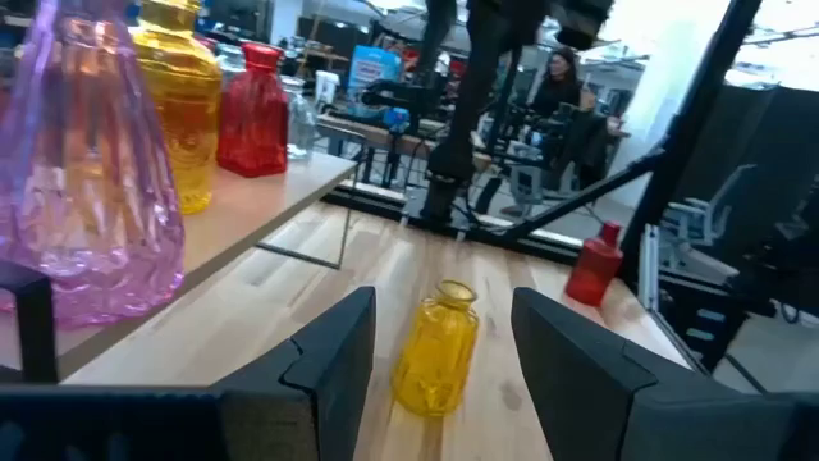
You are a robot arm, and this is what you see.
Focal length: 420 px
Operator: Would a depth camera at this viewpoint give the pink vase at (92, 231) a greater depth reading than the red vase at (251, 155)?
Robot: no
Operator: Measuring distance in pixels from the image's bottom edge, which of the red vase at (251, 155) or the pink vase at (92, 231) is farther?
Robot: the red vase
